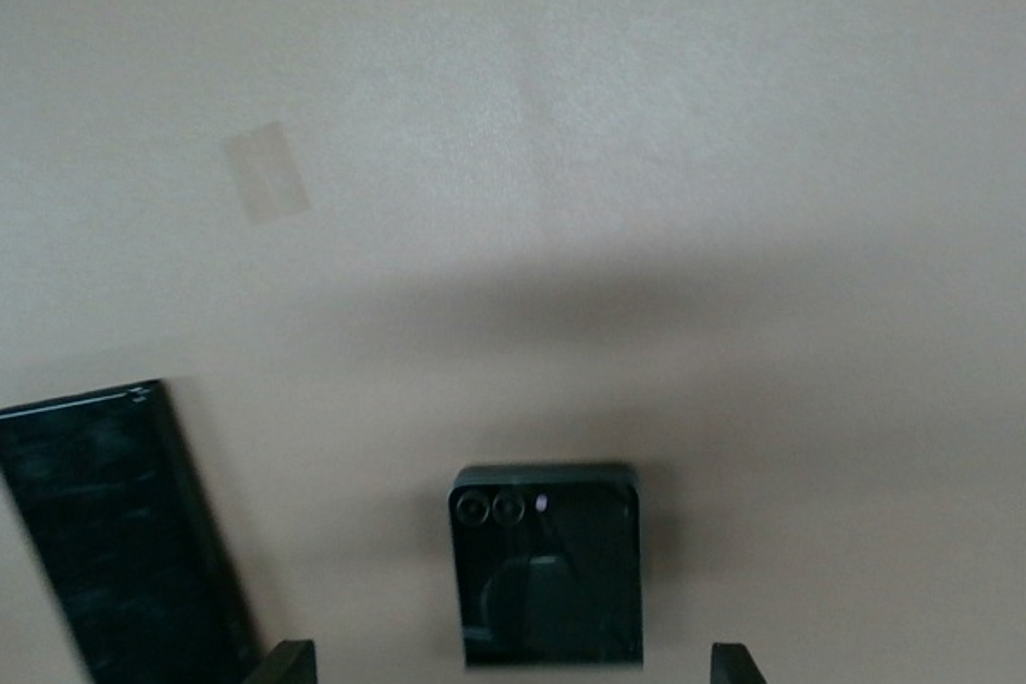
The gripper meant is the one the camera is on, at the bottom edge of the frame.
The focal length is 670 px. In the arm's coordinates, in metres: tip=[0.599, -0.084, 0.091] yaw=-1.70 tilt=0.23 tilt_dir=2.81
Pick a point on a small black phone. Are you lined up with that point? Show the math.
Small black phone: pixel (545, 534)
Spot straight below the gripper: (537, 516)
Offset right in the image: about 0.003 m
Offset up in the image: about -0.008 m
Image right, in the arm's axes = (cos(yaw), sin(yaw)) = (cos(-1.70), sin(-1.70)) = (-0.129, -0.992)
Image up, in the arm's axes = (-sin(yaw), cos(yaw)) = (0.992, -0.129)
Move = offset right * image right + offset up * image up = 0.003 * (-0.129, -0.992) + (-0.008) * (0.992, -0.129) = (-0.008, -0.002) m
New position = tip + move = (0.599, -0.084) + (-0.008, -0.002) = (0.591, -0.086) m
Length of the move = sqrt((-0.008)^2 + (-0.002)^2) = 0.008 m
Lined up (within 0.02 m)? 0.008 < 0.02, so yes
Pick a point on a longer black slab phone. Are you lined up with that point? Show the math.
Longer black slab phone: pixel (97, 467)
Spot straight below the gripper: (537, 516)
Offset right in the image: about -0.170 m
Offset up in the image: about 0.012 m
Image right, in the arm's axes = (cos(yaw), sin(yaw)) = (cos(-1.70), sin(-1.70)) = (-0.129, -0.992)
Image up, in the arm's axes = (-sin(yaw), cos(yaw)) = (0.992, -0.129)
Move = offset right * image right + offset up * image up = -0.170 * (-0.129, -0.992) + 0.012 * (0.992, -0.129) = (0.034, 0.167) m
New position = tip + move = (0.599, -0.084) + (0.034, 0.167) = (0.633, 0.083) m
Length of the move = sqrt(0.034^2 + 0.167^2) = 0.170 m
Lined up (within 0.02 m)? 0.170 >= 0.02, so no
